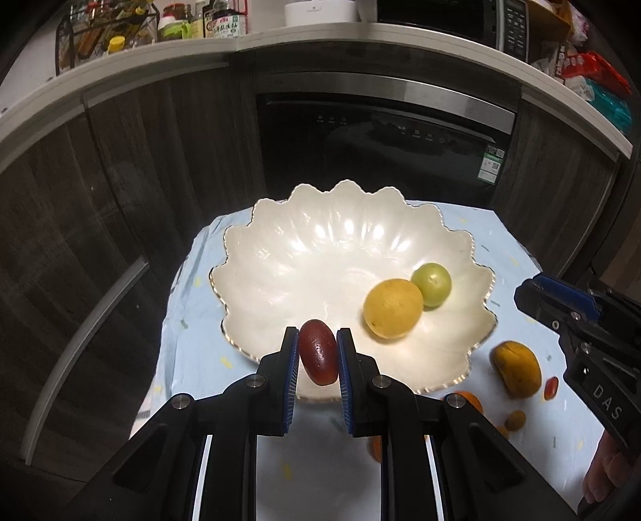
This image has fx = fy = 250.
Query: Guess how far the pale blue tablecloth at (504, 244) is from the lens. In m, please.
Result: Somewhere near 0.335m.
Query: camera to the white scalloped bowl at (280, 256) distance pls
In m, please.
Result: Close to 0.288m.
Query: I want to know how far the yellow lemon at (393, 307) is from the camera. In m, please.
Result: The yellow lemon at (393, 307) sits about 0.202m away.
